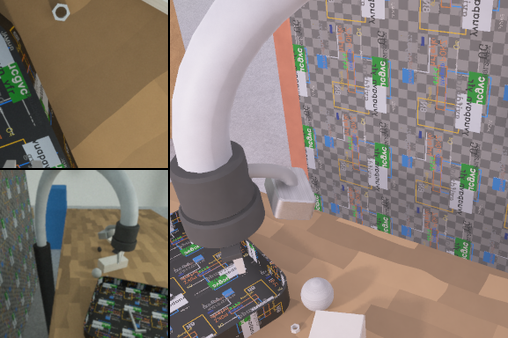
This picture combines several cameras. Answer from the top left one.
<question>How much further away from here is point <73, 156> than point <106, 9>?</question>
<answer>Roughly 0.032 m</answer>
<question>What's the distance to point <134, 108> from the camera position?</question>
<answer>Roughly 0.199 m</answer>
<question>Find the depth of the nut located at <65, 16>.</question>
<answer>Roughly 0.167 m</answer>
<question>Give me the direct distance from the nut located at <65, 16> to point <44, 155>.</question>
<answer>Roughly 0.101 m</answer>
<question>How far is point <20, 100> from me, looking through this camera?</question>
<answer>Roughly 0.183 m</answer>
